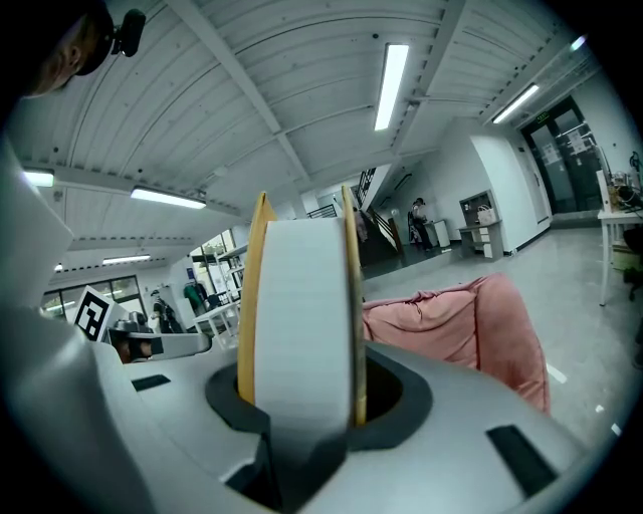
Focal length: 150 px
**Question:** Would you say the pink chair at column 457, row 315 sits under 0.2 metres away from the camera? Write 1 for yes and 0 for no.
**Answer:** 0

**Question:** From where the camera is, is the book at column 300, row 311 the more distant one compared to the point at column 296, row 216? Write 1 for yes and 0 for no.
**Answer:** 0

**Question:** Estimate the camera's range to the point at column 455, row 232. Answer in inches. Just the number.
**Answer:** 119.7

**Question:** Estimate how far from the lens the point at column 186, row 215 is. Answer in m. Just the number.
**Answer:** 2.401

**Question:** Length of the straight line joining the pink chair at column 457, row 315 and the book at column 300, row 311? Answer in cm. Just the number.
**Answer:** 53.5

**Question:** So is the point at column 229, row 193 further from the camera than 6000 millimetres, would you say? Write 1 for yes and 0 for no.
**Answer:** 0

